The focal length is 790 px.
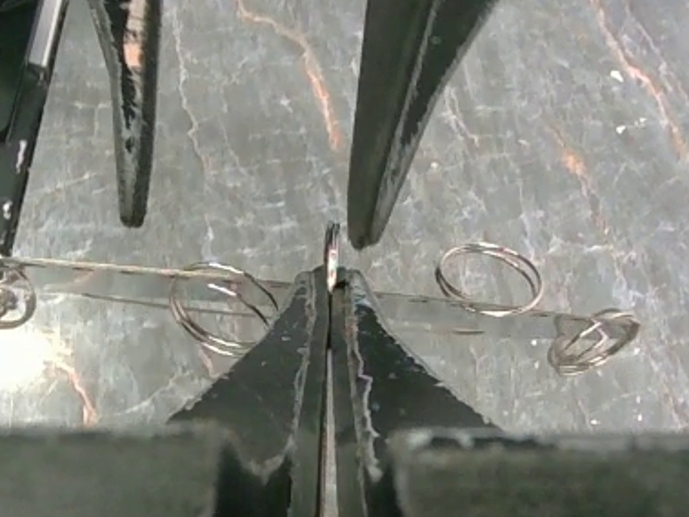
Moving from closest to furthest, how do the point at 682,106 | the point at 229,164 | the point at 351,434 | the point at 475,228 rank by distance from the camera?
1. the point at 351,434
2. the point at 229,164
3. the point at 475,228
4. the point at 682,106

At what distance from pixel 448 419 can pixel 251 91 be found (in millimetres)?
403

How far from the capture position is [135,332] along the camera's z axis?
0.391 m

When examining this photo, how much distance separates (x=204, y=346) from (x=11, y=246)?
10.7cm

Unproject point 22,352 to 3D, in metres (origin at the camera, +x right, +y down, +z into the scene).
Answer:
(-0.151, 0.043, 0.370)

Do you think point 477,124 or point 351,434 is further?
point 477,124

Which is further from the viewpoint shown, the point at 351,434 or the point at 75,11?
the point at 75,11

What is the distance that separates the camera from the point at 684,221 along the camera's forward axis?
1.775ft

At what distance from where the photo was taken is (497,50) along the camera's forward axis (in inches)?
21.26

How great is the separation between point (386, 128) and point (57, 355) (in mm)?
269

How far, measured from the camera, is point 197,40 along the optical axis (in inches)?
18.20

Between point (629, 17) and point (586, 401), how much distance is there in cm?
31.4

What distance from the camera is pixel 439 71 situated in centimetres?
15.1

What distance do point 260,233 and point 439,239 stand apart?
0.357 ft

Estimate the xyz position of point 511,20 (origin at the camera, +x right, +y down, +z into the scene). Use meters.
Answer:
(0.121, -0.171, 0.555)

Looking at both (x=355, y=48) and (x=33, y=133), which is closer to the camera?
(x=33, y=133)

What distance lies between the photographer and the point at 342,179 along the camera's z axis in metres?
0.462

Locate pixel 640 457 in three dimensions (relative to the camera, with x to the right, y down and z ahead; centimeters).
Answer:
(1.2, 0.8, 3.4)

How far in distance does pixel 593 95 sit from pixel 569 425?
23.9 cm

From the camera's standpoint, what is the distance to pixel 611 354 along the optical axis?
0.467 metres

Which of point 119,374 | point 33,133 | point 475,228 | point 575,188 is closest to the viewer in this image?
point 119,374

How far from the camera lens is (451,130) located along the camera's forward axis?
0.502 metres

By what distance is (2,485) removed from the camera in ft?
0.108
